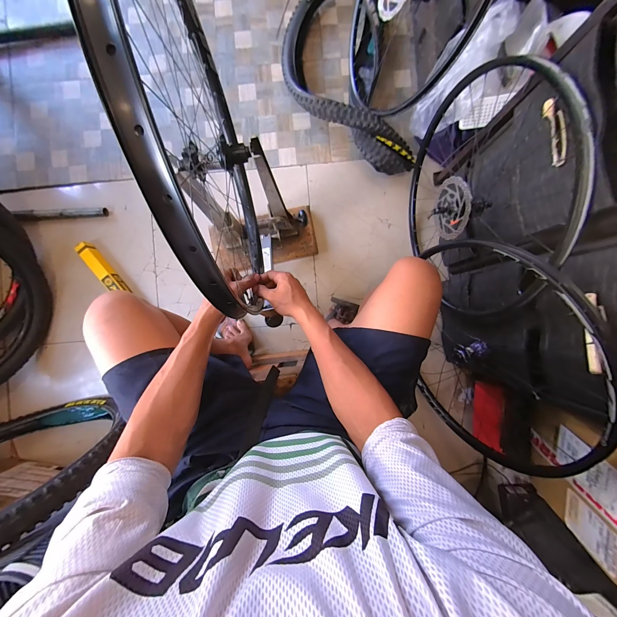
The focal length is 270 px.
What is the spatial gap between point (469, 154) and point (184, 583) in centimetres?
109.6

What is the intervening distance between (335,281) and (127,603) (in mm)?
908

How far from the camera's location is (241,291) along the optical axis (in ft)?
1.666

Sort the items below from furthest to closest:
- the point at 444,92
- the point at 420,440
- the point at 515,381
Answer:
the point at 444,92 > the point at 515,381 > the point at 420,440

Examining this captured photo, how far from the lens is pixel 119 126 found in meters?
0.229

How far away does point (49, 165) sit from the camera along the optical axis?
1035 millimetres

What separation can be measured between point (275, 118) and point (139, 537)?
48.14 inches

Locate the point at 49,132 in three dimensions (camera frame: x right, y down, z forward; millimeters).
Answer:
(-1011, -685, 1050)

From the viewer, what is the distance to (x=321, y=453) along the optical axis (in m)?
0.363

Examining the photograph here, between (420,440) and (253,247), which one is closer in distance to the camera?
(420,440)

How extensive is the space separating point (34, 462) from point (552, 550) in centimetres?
160.9

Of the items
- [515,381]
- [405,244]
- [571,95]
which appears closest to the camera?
[571,95]

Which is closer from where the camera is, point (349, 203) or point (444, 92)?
point (444, 92)

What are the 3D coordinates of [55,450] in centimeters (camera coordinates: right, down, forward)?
(-100.3, 56.4, 106.7)

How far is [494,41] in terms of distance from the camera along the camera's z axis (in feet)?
2.181

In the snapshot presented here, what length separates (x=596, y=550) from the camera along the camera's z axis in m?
0.559

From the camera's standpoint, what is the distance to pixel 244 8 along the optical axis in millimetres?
1041

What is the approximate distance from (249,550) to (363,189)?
3.497ft

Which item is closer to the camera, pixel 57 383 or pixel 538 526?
pixel 538 526

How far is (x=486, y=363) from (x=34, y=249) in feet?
5.162

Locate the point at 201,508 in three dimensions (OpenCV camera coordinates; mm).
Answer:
(-124, 233, 315)

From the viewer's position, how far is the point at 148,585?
0.214 metres

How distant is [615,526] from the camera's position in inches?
20.24
